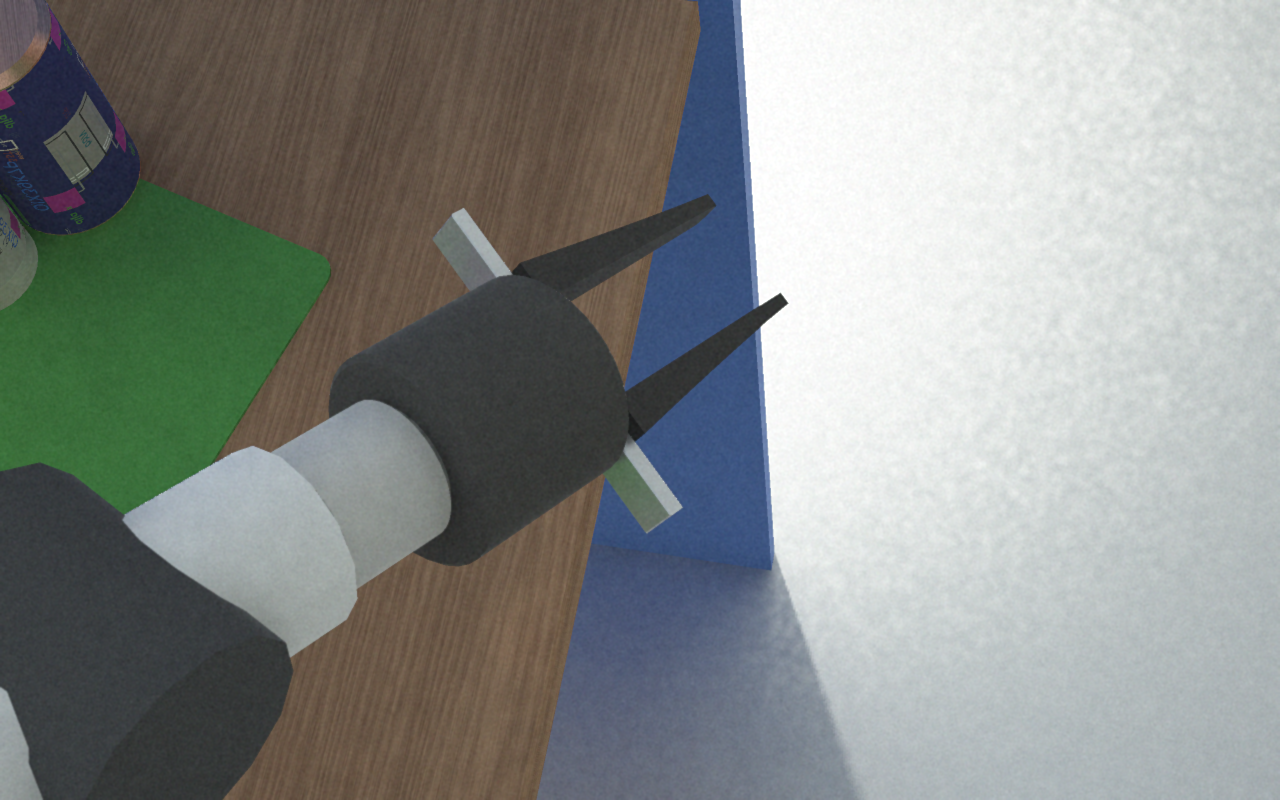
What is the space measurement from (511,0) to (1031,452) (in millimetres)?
1024

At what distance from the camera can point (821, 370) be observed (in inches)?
72.65

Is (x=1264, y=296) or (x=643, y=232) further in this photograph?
(x=1264, y=296)

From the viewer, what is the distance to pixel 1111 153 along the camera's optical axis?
192.3cm

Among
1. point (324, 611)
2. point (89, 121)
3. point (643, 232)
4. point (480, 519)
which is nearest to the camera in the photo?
point (324, 611)

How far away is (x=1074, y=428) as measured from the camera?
1793 millimetres

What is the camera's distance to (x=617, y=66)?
0.882 m

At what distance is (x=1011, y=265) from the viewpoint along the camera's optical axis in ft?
6.157

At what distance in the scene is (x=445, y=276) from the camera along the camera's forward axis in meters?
0.841

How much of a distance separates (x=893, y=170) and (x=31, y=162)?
1.265 meters

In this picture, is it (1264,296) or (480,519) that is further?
(1264,296)

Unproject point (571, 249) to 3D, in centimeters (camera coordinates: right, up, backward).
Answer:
(-2.2, 4.9, -58.0)

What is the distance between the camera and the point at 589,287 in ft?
1.980

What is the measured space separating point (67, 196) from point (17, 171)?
3.0 centimetres

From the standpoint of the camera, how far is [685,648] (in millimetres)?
1733

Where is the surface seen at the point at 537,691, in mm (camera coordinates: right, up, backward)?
(-43, -122, -752)

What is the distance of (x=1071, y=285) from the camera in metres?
1.861

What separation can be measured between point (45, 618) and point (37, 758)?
1.30 inches

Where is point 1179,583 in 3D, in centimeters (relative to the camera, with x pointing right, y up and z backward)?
(51.6, -17.5, -171.7)

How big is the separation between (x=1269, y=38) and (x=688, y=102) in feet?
3.797

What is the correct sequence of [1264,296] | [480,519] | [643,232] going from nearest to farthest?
[480,519] < [643,232] < [1264,296]

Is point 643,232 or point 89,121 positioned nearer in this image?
point 643,232

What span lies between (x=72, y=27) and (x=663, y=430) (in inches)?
26.93
